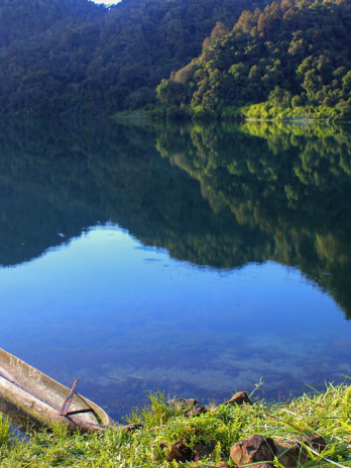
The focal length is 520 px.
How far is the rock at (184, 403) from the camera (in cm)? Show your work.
Edge pixels: (168, 402), (197, 402)
Physical span ≈ 28.1 cm
Span in the image = 197 − 168 = 29 px
Distance = focal length × physical span / span in the image = 520 × 28.1 / 29 = 503.9 cm
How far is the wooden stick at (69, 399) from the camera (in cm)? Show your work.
Edge pixels: (76, 378), (61, 416)
Physical span ≈ 34.9 cm
Span in the image = √((76 − 61)² + (416 − 378)²) = 41 px
Distance = focal length × physical span / span in the image = 520 × 34.9 / 41 = 442.6 cm
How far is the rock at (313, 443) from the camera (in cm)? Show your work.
Edge pixels: (307, 436), (325, 447)
Physical span ≈ 13.4 cm
Span in the image = √((325 − 307)² + (447 − 436)²) = 21 px
Distance = focal length × physical span / span in the image = 520 × 13.4 / 21 = 331.8 cm
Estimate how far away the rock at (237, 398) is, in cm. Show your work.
Edge pixels: (227, 402), (251, 400)
Physical span ≈ 21.7 cm
Span in the image = √((251 − 227)² + (402 − 400)²) = 24 px
Distance = focal length × physical span / span in the image = 520 × 21.7 / 24 = 470.2 cm
